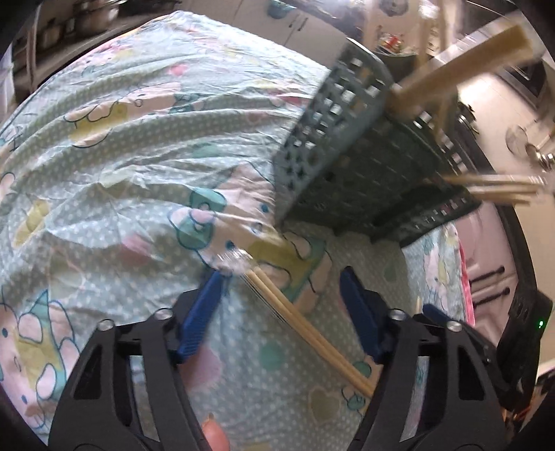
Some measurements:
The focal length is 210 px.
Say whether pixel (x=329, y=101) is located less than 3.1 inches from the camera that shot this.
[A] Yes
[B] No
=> [B]
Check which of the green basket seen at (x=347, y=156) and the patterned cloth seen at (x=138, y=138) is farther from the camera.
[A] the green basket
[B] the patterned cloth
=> [B]
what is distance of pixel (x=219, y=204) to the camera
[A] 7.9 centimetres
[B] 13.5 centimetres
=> [B]
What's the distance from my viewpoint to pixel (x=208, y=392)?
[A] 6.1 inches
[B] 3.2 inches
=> [B]
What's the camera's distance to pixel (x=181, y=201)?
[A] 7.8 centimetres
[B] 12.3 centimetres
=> [B]
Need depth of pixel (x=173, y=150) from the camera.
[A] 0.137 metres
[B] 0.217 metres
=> [A]
